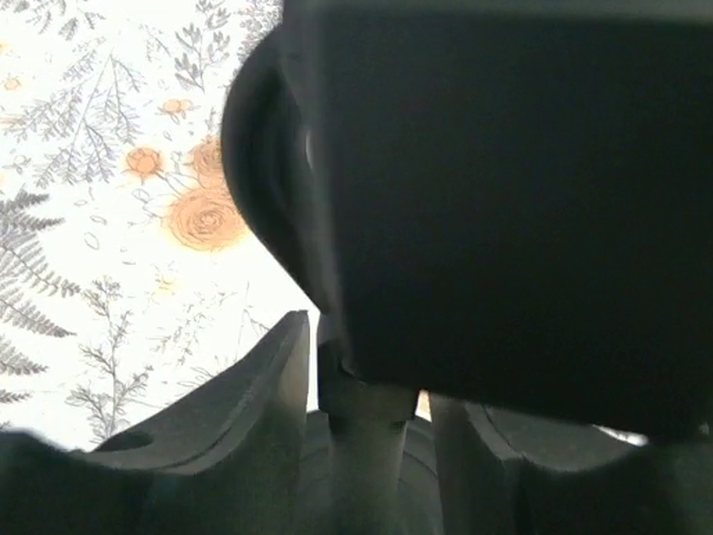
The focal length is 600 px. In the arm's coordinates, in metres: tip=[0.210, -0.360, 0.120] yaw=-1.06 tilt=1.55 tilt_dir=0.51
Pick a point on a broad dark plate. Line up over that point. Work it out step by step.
Broad dark plate: at (565, 147)
Where the gripper would land: (360, 468)
Error right in the image ~ 0.012 m
Error up in the image ~ -0.042 m, ignoring height (the point only appears above the landing spot because of the viewpoint)
Image right, in the arm's axes = (cos(yaw), sin(yaw)) = (cos(-1.06), sin(-1.06)) = (0.489, -0.872)
Image up, in the arm's axes = (-sin(yaw), cos(yaw)) = (0.872, 0.489)
Move = error right * image right + error up * image up = 0.012 * (0.489, -0.872) + (-0.042) * (0.872, 0.489) = (-0.031, -0.031) m
New position = tip + move = (0.210, -0.360) + (-0.031, -0.031) = (0.179, -0.391) m
Distance to move = sqrt((-0.031)**2 + (-0.031)**2) = 0.044 m
Lined up to begin with (within 0.02 m)? 0.044 >= 0.02, so no
